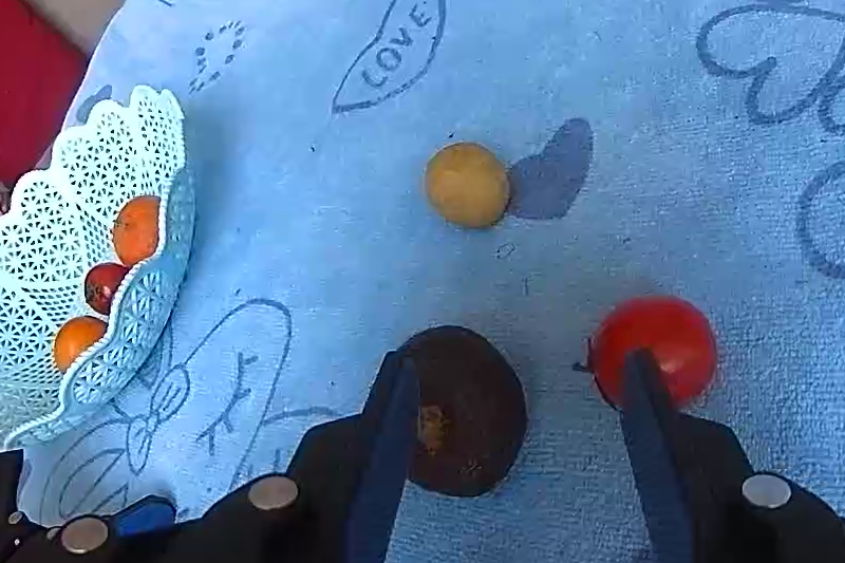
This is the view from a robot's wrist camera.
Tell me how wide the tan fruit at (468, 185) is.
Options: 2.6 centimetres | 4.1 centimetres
2.6 centimetres
